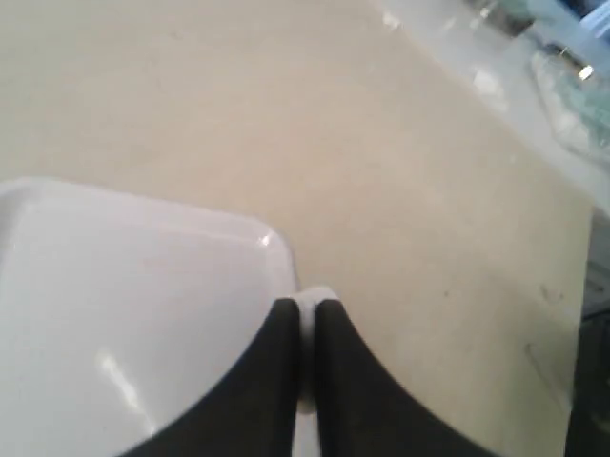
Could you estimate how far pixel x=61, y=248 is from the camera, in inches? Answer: 11in.
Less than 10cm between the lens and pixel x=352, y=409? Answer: Yes.
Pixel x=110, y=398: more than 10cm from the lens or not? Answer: Yes.
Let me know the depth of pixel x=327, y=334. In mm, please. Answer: 96mm.
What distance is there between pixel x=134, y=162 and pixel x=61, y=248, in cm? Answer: 9cm.
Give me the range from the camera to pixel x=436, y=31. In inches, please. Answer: 34in.
